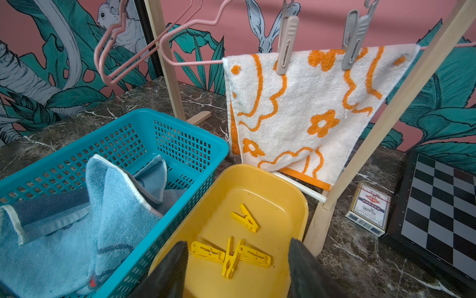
Q: If this photo were cut into a left photo and a right photo, which one, right or left, would the pale clothespin @ column 356, row 28 mostly be missing from?
A) right
B) left
A: B)
Q: An arm moving in from the image's left side grabs the first object it reaches horizontally. Which is it, the end clothespin @ column 247, row 220 or the pale clothespin @ column 356, row 28?
A) the pale clothespin
B) the end clothespin
A: B)
